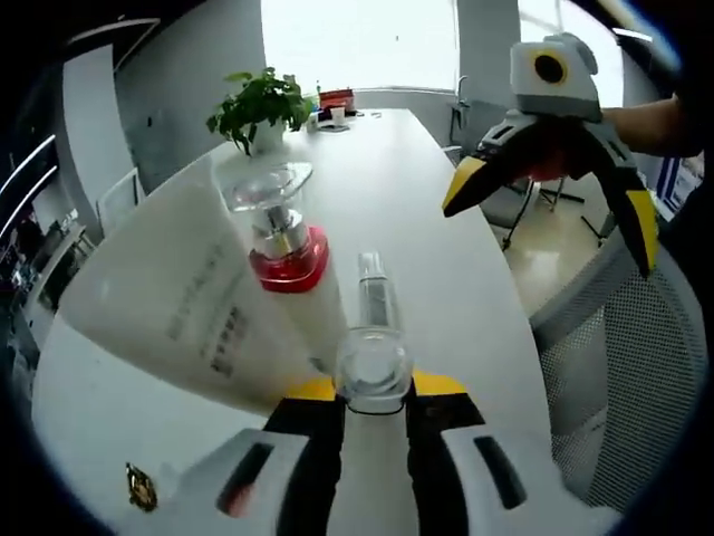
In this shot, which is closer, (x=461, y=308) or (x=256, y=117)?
(x=461, y=308)

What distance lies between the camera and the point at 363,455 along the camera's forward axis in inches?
5.43

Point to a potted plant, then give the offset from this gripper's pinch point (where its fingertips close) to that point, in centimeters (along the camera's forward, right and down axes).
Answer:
(262, 106), offset (45.7, -31.5, -56.7)

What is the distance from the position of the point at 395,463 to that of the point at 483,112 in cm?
159.4

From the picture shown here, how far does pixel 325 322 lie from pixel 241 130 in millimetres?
804

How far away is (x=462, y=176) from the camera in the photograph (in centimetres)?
13.8

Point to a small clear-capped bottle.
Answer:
[374, 366]

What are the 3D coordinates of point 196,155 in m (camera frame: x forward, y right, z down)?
(2.084, -1.976, -1.334)

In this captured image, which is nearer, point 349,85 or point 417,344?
point 417,344

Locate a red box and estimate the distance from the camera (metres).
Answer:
(336, 98), 1.184 metres

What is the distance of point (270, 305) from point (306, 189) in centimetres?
40.8

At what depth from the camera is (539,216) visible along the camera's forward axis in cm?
168.7

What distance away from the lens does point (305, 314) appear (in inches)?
4.44

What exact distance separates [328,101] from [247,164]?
0.88 metres

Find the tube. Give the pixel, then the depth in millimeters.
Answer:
(190, 303), 49 millimeters

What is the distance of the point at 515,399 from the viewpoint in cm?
15.2

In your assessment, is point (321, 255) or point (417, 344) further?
point (417, 344)

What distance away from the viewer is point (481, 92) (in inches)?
58.57

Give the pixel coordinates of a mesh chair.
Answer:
[636, 369]

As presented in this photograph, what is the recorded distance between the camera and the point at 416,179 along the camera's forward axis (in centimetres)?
45.7

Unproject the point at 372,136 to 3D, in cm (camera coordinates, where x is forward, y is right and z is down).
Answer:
(75.3, 4.0, -46.6)

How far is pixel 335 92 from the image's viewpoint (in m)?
1.18
